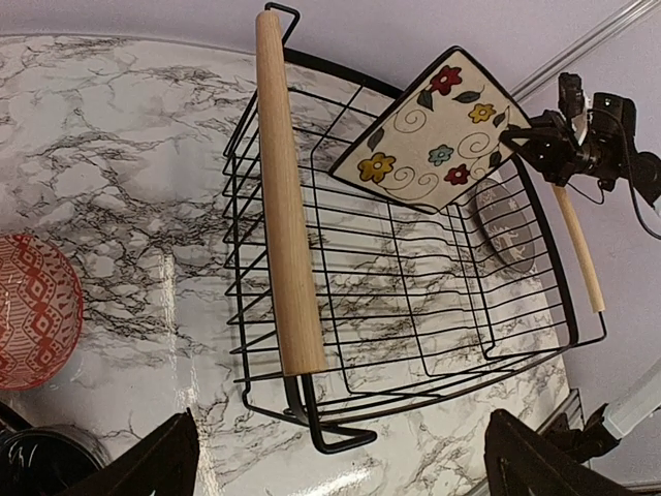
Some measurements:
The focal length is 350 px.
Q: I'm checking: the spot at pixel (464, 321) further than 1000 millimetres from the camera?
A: nope
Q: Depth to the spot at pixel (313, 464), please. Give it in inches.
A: 12.0 inches
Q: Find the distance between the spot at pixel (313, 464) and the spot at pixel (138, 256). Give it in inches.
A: 10.4 inches
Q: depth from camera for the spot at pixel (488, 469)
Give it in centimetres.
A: 8.5 centimetres
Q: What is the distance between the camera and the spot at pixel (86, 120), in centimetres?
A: 30.2 centimetres
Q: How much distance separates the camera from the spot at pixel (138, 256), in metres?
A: 0.294 metres
